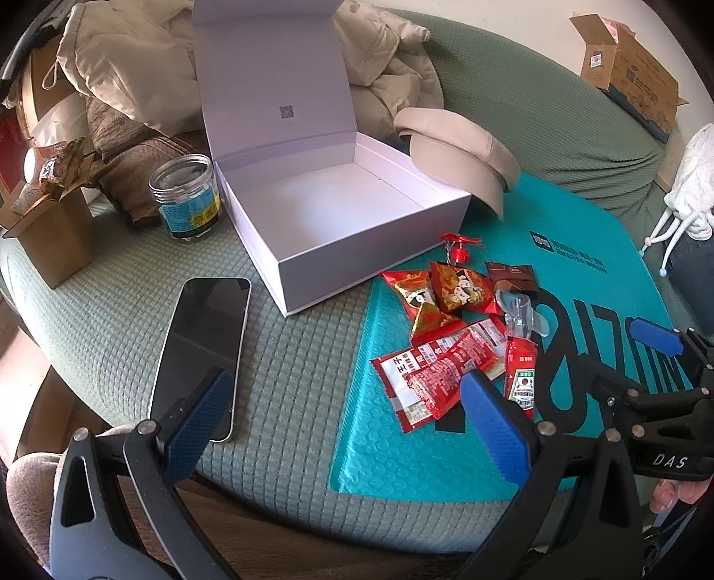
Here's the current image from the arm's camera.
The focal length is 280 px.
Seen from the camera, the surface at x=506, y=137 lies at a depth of 501 millimetres.
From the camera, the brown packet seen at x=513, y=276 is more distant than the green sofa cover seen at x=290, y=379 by 74 millimetres.
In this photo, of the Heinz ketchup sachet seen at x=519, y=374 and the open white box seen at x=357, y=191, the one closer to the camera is the Heinz ketchup sachet.
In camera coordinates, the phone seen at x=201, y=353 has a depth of 186 millimetres.
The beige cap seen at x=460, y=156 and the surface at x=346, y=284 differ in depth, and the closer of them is the surface at x=346, y=284.
